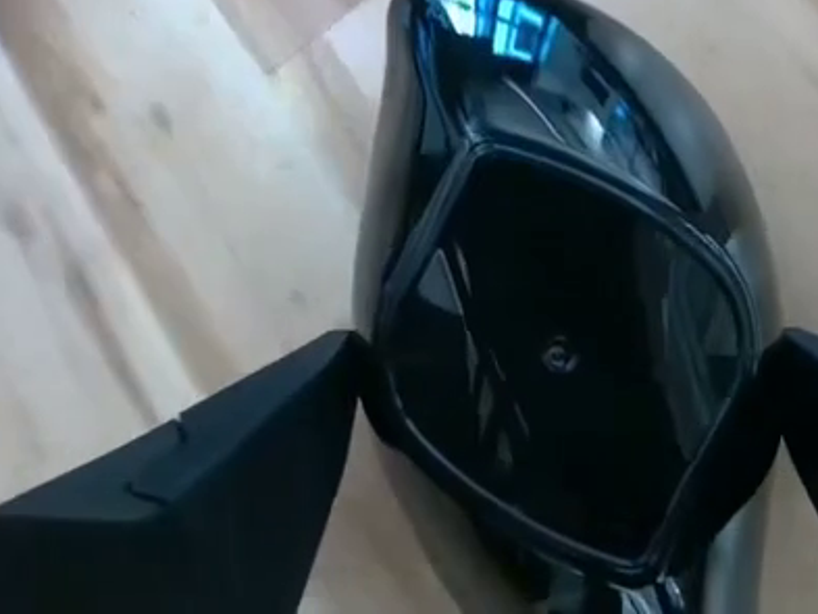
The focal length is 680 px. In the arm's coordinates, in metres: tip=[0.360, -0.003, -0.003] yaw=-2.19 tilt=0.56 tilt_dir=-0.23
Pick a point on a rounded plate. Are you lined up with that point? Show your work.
Rounded plate: at (558, 261)
Spot straight below the gripper: (575, 353)
Gap right in the picture ≈ 0.001 m
Gap up in the picture ≈ 0.012 m
Picture right, in the arm's axes = (cos(yaw), sin(yaw)) = (cos(-2.19), sin(-2.19)) = (-0.580, -0.814)
Picture up, in the arm's axes = (-sin(yaw), cos(yaw)) = (0.814, -0.580)
Move = gap right × picture right + gap up × picture up = 0.001 × (-0.580, -0.814) + 0.012 × (0.814, -0.580) = (0.009, -0.008) m
Target = tip + move = (0.360, -0.003) + (0.009, -0.008) = (0.369, -0.011) m
Distance to move = √(0.009² + (-0.008)²) = 0.012 m
Lined up (within 0.02 m)? 0.012 < 0.02, so yes
